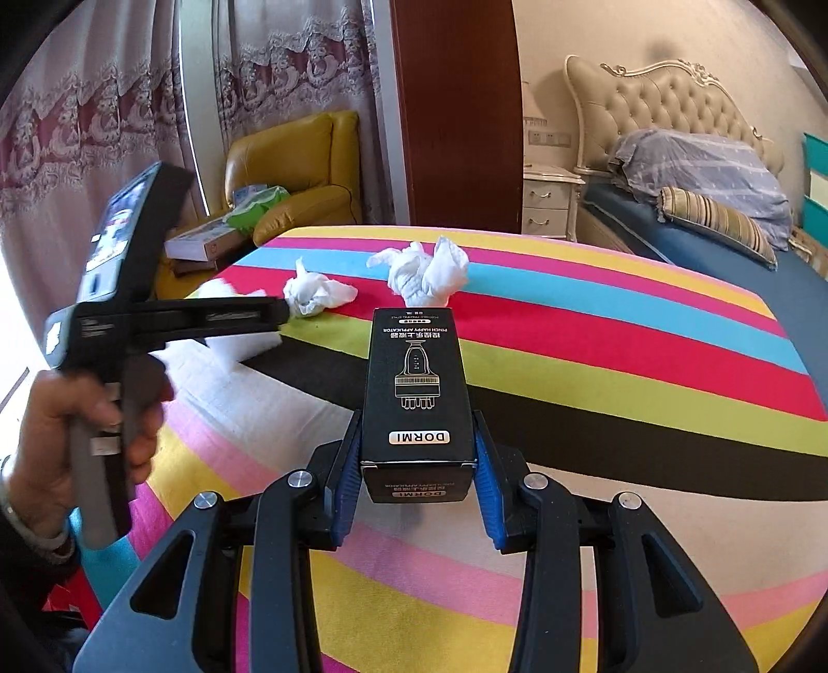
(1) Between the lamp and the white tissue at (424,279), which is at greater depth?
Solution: lamp
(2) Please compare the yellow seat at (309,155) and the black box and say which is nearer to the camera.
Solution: black box
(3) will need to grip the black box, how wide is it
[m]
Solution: 0.036
